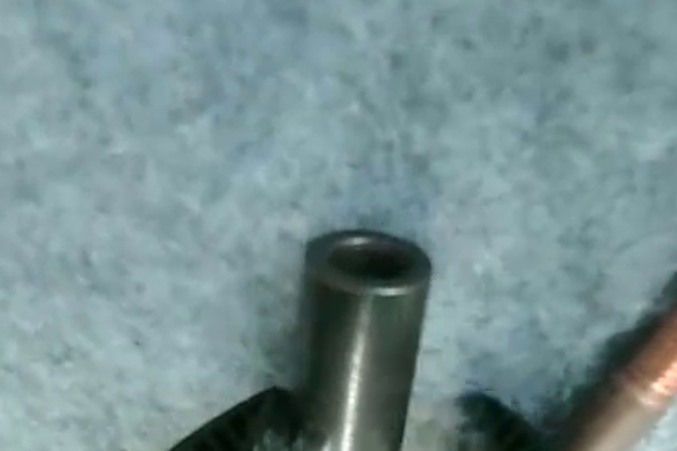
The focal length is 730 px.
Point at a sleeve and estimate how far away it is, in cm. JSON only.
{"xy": [363, 357], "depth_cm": 9.9}
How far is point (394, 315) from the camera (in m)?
0.096
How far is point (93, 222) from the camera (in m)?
0.108
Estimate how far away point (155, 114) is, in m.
0.100
